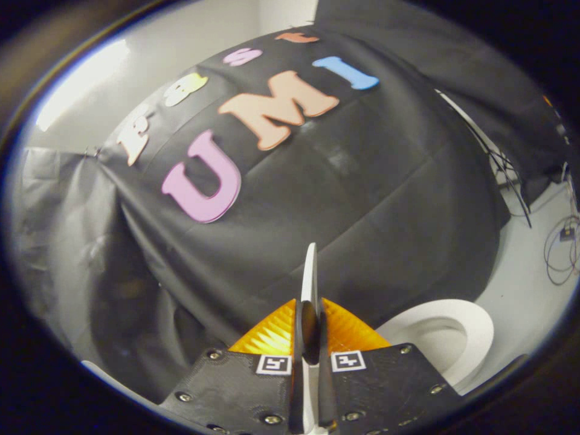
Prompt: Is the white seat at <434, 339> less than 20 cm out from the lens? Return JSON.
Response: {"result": false}

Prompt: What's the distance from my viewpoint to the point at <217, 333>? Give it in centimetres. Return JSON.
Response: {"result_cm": 60.7}

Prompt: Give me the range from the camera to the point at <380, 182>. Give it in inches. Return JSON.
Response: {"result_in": 24.8}

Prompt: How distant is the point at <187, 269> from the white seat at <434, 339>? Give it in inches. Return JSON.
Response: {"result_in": 33.8}

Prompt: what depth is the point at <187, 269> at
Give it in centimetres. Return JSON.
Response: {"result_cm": 66.1}

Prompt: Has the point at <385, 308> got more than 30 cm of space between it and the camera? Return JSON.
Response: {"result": true}

